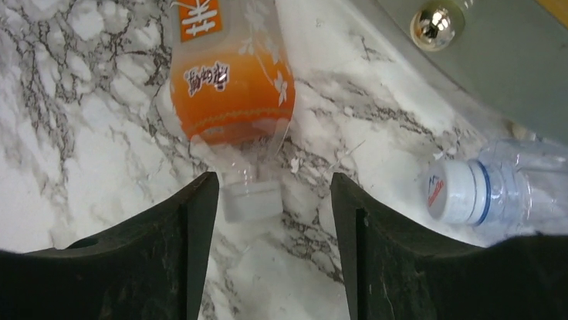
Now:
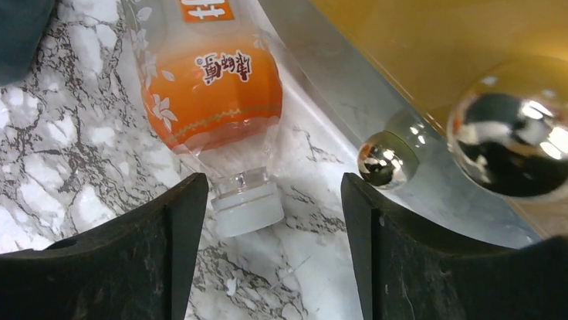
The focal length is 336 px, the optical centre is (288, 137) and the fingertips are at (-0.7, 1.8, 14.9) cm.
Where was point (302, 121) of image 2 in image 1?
[356, 27]
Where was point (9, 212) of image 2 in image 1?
[104, 102]
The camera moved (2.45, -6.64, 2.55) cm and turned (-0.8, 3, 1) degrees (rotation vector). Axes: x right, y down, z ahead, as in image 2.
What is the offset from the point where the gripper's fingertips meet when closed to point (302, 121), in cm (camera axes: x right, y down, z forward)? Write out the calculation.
Same point in image 1: (356, 27)
Lens distortion: small
With the camera's turn undone = (356, 27) rotated by (0.8, -3, -1) degrees = (336, 22)
Disparity in y = 22 - 121 = -99 px
Pixels from centre = 22 - 137 = -115 px
Depth = (focal length · move down - pixels from centre · move ahead) / disparity = (336 · (-6.64) - (-115) · 2.55) / (-99) = (-2231.04 - (-293.25)) / (-99) = -1937.79 / (-99) = 19.6 cm
Right of the camera = (x - centre x) · depth / focal length = (302 - 288) · 19.6 / 336 = 0.8 cm
Down from the camera = (y - centre y) · depth / focal length = (121 - 137) · 19.6 / 336 = -0.9 cm
Offset = (right, down, depth) - fingertips = (0.8, -0.9, 19.6) - (-0.7, 1.8, 14.9) = (1.5, -2.7, 4.7) cm
Between the fingers? no
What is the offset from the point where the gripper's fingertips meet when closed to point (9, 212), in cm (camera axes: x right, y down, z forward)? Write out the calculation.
Same point in image 1: (104, 102)
Lens distortion: small
With the camera's turn undone = (104, 102) rotated by (0.8, -3, -1) degrees = (79, 100)
Disparity in y = 100 - 212 = -112 px
Pixels from centre = 100 - 137 = -37 px
Depth = (focal length · move down - pixels from centre · move ahead) / disparity = (336 · (-6.64) - (-37) · 2.55) / (-112) = (-2231.04 - (-94.35)) / (-112) = -2136.69 / (-112) = 19.1 cm
Right of the camera ≈ -16.1 cm
Down from the camera ≈ 4.3 cm
Offset = (right, down, depth) - fingertips = (-16.1, 4.3, 19.1) - (-0.7, 1.8, 14.9) = (-15.4, 2.5, 4.2) cm
Between the fingers? no
